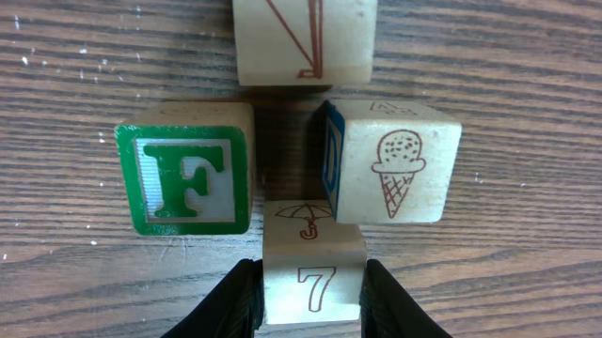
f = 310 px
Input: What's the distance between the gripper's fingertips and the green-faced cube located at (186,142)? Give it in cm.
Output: 5.4
